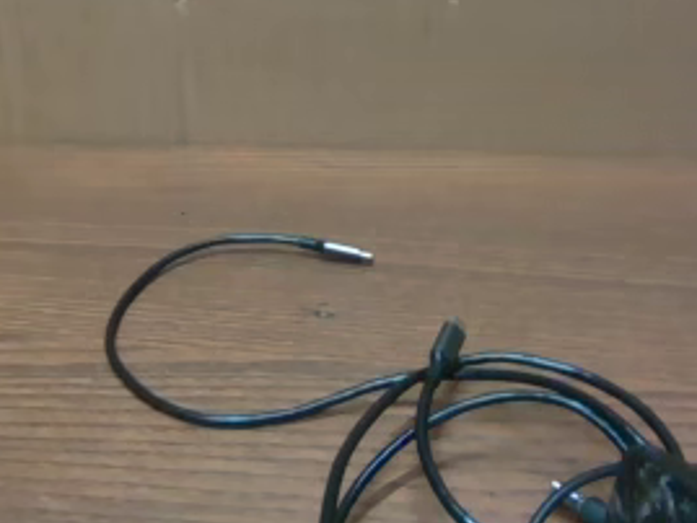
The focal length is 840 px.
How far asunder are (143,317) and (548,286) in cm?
21.7

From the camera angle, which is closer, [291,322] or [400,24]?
[291,322]

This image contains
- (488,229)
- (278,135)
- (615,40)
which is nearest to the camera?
(488,229)

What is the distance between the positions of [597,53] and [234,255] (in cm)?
28.7

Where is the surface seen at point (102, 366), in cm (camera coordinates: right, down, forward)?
(-12.1, 5.2, 40.7)

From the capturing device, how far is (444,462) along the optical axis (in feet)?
1.19

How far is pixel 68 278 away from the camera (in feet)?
1.55

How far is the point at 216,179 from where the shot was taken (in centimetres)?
58.9

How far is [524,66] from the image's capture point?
0.60m

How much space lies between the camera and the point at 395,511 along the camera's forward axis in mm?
339

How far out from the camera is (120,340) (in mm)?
424

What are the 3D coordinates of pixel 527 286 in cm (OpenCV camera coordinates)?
(9.3, 1.2, 47.7)

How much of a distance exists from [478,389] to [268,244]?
16.5 cm

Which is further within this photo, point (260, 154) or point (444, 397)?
point (260, 154)

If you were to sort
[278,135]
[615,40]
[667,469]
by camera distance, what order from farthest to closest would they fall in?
[278,135] > [615,40] > [667,469]

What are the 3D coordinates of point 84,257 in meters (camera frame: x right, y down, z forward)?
(-0.160, -0.002, 0.494)

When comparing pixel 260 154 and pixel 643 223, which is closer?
pixel 643 223

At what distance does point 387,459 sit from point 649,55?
37.9 centimetres

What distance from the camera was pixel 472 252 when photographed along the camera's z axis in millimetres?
509

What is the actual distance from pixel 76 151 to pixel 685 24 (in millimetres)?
437

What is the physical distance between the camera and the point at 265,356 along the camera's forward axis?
418mm

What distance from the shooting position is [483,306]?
459 mm

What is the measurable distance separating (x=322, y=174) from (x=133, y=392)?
253 mm
